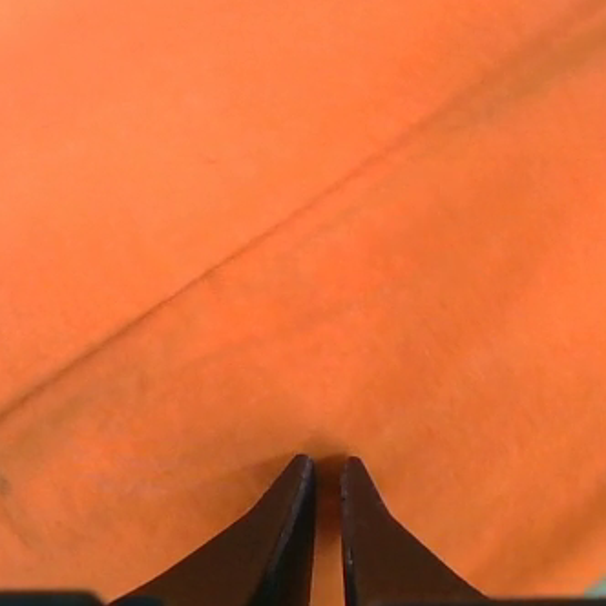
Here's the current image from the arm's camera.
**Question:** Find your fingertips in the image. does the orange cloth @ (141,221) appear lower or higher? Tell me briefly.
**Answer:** In the image, the orange cloth @ (141,221) appears higher than the fingertips.

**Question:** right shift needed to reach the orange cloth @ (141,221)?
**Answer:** Nope

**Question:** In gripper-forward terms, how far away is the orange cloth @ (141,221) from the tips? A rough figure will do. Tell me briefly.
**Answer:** To be level with the orange cloth @ (141,221), the gripper must still advance 3 centimetres.

